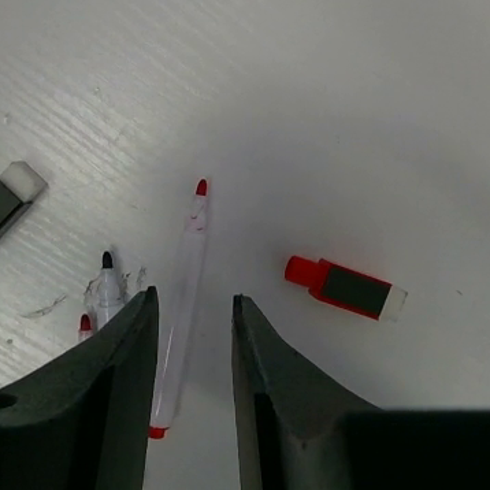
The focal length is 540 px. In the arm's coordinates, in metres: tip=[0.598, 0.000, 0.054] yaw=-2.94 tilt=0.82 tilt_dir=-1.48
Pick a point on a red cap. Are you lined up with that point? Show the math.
Red cap: at (303, 271)
Going straight down, the gripper lands at: (188, 287)
Offset right in the picture ≈ 0.038 m
Offset up in the picture ≈ 0.007 m
Picture right, in the arm's axes = (cos(yaw), sin(yaw)) = (cos(-2.94), sin(-2.94)) = (-0.980, -0.200)
Picture up, in the arm's axes = (-sin(yaw), cos(yaw)) = (0.200, -0.980)
Move = offset right · picture right + offset up · picture up = 0.038 · (-0.980, -0.200) + 0.007 · (0.200, -0.980) = (-0.036, -0.014) m
Target = tip + move = (0.598, 0.000) + (-0.036, -0.014) = (0.562, -0.014) m
Distance to move = √((-0.036)² + (-0.014)²) = 0.039 m
Lined up (within 0.02 m)? 0.039 ≥ 0.02, so no
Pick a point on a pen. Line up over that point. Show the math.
Pen: at (174, 333)
Going straight down, the gripper lands at: (188, 287)
Offset right in the picture ≈ -0.004 m
Offset up in the picture ≈ -0.016 m
Picture right, in the arm's axes = (cos(yaw), sin(yaw)) = (cos(-2.94), sin(-2.94)) = (-0.980, -0.200)
Picture up, in the arm's axes = (-sin(yaw), cos(yaw)) = (0.200, -0.980)
Move = offset right · picture right + offset up · picture up = -0.004 · (-0.980, -0.200) + (-0.016) · (0.200, -0.980) = (0.001, 0.016) m
Target = tip + move = (0.598, 0.000) + (0.001, 0.016) = (0.599, 0.016) m
Distance to move = √(0.001² + 0.016²) = 0.016 m
Lined up before moving (within 0.02 m)? 0.016 < 0.02, so yes
